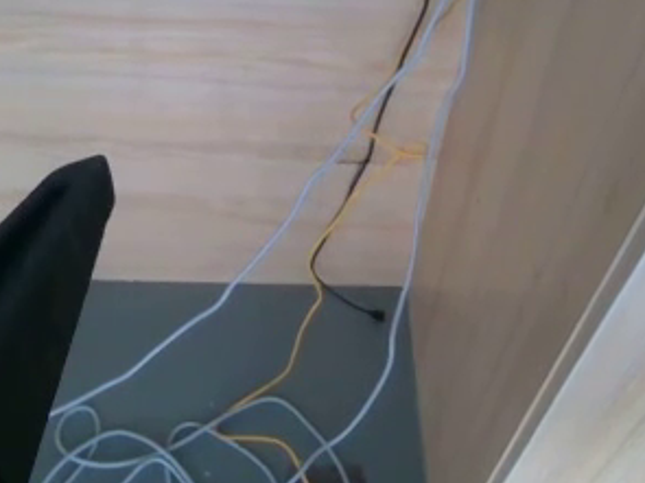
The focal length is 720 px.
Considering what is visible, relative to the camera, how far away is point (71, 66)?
36.60 inches

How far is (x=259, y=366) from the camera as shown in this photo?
44.82 inches

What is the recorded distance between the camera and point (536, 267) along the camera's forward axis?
0.639 meters

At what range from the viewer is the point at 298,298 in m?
1.211

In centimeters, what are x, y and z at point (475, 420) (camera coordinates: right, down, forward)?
(16.9, 19.8, 82.1)

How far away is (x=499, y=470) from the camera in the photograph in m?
0.731

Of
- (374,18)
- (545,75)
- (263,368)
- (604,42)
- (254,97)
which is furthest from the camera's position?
(263,368)

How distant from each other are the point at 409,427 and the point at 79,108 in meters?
0.641

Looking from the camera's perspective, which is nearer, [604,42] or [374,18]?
[604,42]

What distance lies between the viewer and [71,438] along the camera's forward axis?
3.522 feet

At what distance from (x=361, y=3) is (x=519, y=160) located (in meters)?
0.291

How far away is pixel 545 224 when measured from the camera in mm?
623

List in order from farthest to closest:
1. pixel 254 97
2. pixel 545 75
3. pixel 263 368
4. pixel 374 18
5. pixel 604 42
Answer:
1. pixel 263 368
2. pixel 254 97
3. pixel 374 18
4. pixel 545 75
5. pixel 604 42

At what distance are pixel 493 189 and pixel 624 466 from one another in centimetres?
29.0

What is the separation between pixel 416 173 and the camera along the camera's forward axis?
1.041m

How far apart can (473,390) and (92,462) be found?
1.805 ft

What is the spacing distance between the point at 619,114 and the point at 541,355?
8.89 inches

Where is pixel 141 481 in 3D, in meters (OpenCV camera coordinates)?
(-0.246, 0.330, 1.043)

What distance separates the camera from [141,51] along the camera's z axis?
909 mm

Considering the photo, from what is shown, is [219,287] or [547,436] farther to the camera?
[219,287]

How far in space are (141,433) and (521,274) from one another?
0.637m

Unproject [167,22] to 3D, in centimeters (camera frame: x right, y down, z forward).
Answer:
(-18.2, -25.7, 87.9)

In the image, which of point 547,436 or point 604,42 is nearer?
point 604,42
